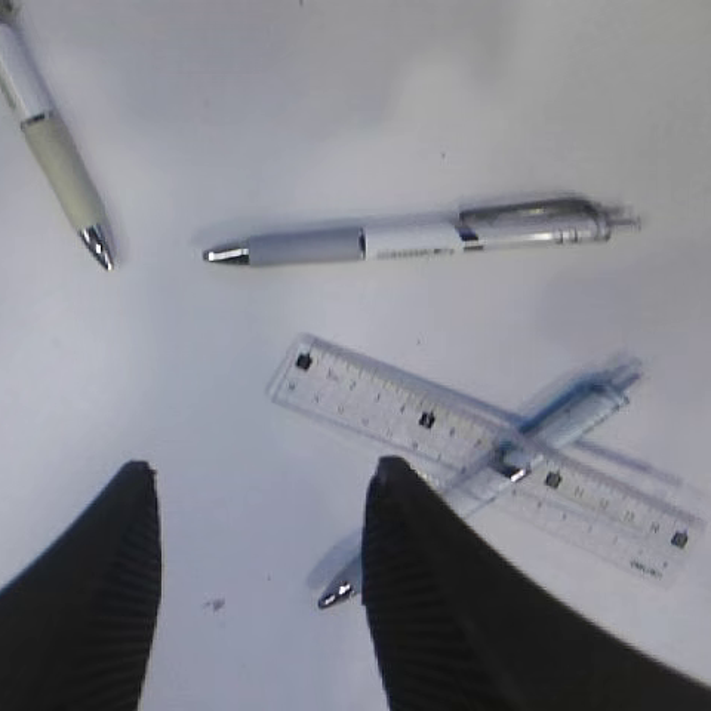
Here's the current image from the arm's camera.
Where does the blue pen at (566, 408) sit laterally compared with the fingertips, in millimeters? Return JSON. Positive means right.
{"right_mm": 115}
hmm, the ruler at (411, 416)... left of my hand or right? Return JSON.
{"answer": "right"}
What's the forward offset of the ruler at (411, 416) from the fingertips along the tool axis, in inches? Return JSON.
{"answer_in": 5.0}
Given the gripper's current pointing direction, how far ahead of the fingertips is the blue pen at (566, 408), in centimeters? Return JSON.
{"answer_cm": 12.7}
